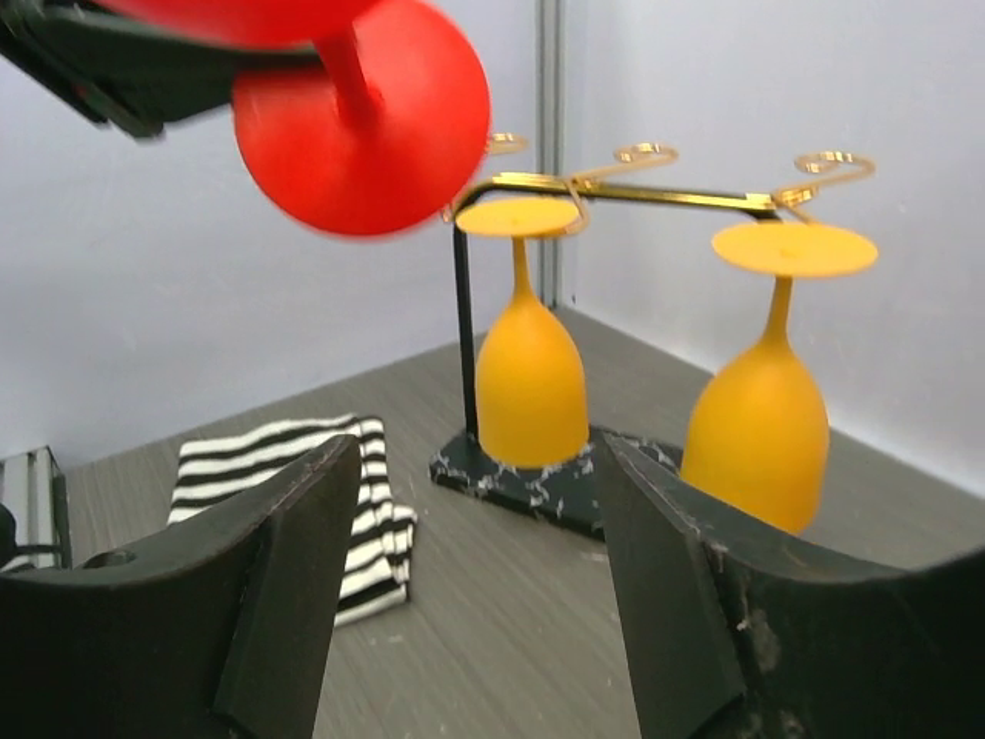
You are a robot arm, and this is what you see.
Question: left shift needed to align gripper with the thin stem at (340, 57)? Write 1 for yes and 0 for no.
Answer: 1

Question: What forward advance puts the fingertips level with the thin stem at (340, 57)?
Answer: 68mm

